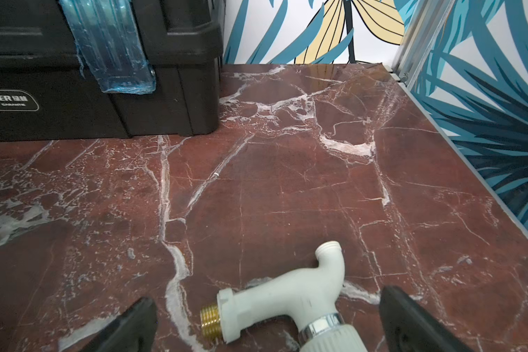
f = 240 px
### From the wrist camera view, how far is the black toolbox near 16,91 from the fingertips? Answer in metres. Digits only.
0.28

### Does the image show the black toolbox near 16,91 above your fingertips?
yes

